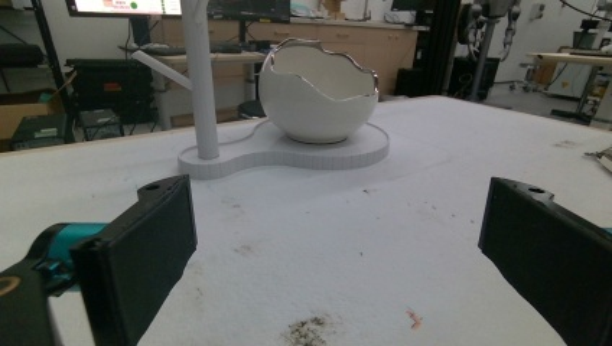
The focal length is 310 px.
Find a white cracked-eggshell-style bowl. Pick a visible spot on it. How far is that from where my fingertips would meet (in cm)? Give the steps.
Where the fingertips would meet: at (332, 193), depth ≈ 11.4 cm
White cracked-eggshell-style bowl: at (334, 108), depth ≈ 31.0 cm
Forward = object depth − fingertip depth = 31.0 − 11.4 = 19.6 cm
Right of the fingertips ≈ 1.8 cm
Down from the fingertips ≈ -7.1 cm
Distance = √(forward² + right² + down²) = √(19.6² + 1.8² + (-7.1)²) = 20.9 cm
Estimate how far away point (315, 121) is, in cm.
31.8
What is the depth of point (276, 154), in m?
0.327
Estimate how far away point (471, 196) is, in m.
0.284
